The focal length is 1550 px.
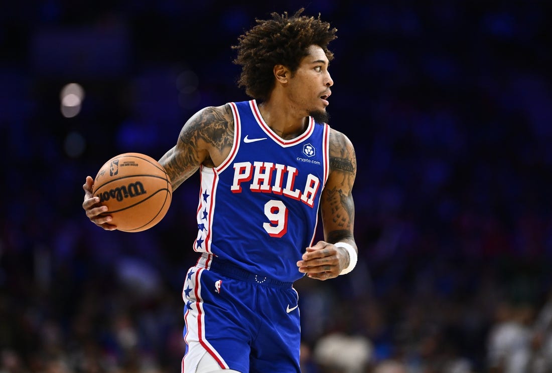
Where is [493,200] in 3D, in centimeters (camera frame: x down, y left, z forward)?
(25, -397, 2827)

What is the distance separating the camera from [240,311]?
8.87m

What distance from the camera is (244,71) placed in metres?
10.4

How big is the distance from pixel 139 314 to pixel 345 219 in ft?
45.1

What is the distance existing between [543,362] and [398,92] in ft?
46.4

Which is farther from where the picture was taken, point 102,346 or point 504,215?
point 504,215

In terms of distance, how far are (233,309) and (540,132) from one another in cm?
2396

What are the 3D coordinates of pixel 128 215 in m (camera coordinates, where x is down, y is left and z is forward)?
(0.17, 0.86, 8.98)

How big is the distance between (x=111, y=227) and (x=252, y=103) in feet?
4.80

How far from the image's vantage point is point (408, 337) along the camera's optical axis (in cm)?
2252

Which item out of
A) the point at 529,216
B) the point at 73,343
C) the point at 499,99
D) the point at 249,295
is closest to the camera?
the point at 249,295

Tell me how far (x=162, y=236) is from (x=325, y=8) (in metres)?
9.59

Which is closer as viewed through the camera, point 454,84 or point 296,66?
point 296,66

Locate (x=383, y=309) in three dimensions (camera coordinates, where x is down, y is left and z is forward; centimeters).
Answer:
(193, -168, 2428)

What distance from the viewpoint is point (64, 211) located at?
26.4 metres

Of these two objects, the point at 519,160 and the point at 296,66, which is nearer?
the point at 296,66

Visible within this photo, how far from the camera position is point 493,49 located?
1363 inches

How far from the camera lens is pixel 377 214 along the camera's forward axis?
27.6 metres

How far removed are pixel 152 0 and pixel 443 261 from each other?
12.1 m

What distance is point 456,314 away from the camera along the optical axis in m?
23.6

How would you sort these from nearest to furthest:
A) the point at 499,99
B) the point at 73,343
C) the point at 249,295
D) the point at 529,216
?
1. the point at 249,295
2. the point at 73,343
3. the point at 529,216
4. the point at 499,99

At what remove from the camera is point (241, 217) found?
918cm

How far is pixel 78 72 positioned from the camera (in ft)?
106
